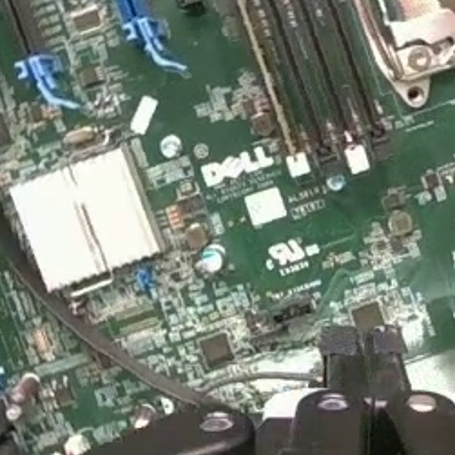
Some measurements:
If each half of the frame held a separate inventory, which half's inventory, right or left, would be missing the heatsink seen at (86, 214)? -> Right.
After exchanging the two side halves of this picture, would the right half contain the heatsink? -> Yes.
